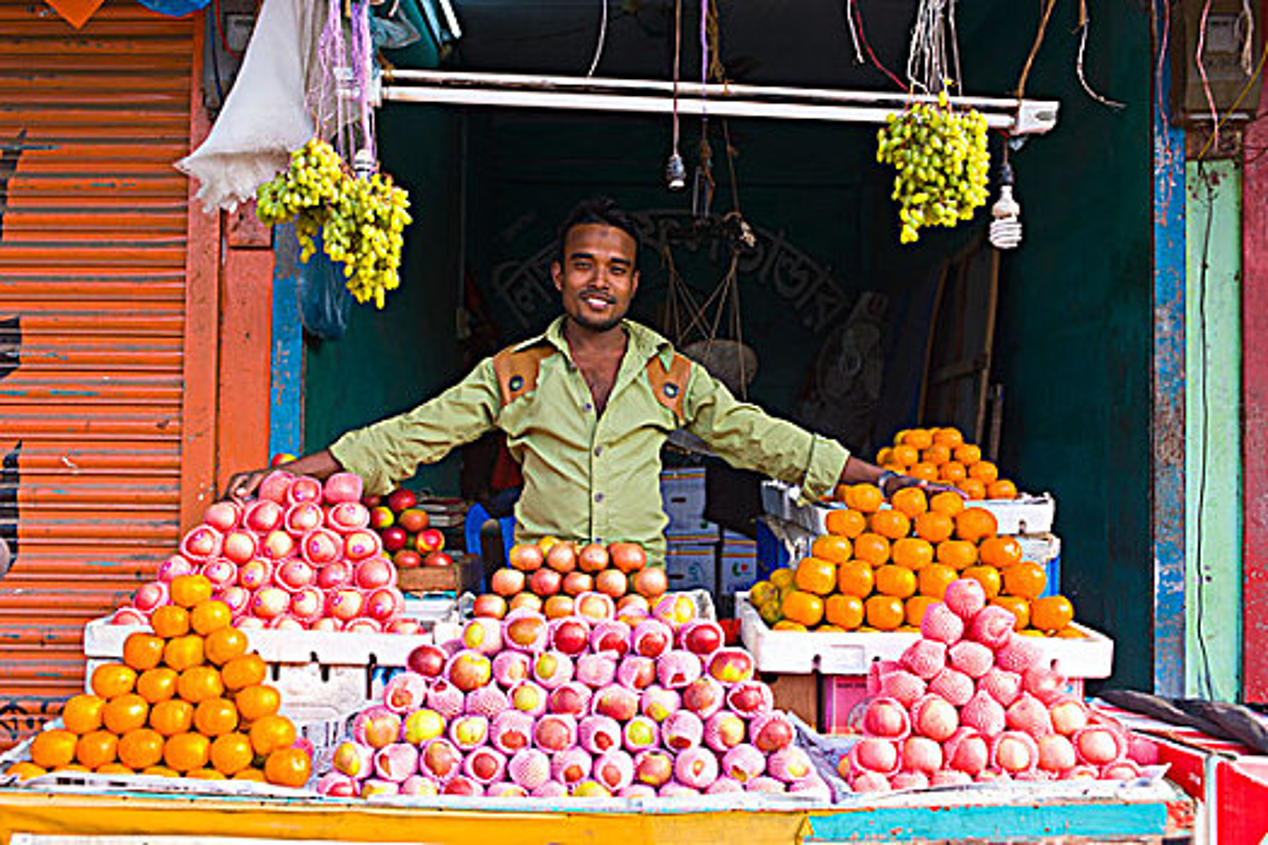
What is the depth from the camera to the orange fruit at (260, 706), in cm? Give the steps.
Edge pixels: (235, 703), (281, 703)
Actual span parallel to the image plane ~ 10.3 cm
Span in the image = 281 - 235 = 46 px
Focal length ~ 970 px
Distance from the camera = focal length * actual span / span in the image = 970 * 10.3 / 46 = 217.2 cm
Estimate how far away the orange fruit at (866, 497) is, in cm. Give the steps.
Edge pixels: (844, 498), (884, 498)
Actual span parallel to the image plane ~ 11.7 cm
Span in the image = 884 - 844 = 40 px
Distance from the camera = focal length * actual span / span in the image = 970 * 11.7 / 40 = 283.7 cm
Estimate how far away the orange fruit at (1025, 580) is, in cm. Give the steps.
Edge pixels: (1003, 580), (1046, 580)
Actual span parallel to the image plane ~ 11.5 cm
Span in the image = 1046 - 1003 = 43 px
Distance from the camera = focal length * actual span / span in the image = 970 * 11.5 / 43 = 259.4 cm
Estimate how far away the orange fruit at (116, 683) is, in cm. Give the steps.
Edge pixels: (89, 680), (136, 680)
Actual span parallel to the image plane ~ 10.7 cm
Span in the image = 136 - 89 = 47 px
Distance from the camera = focal length * actual span / span in the image = 970 * 10.7 / 47 = 220.8 cm
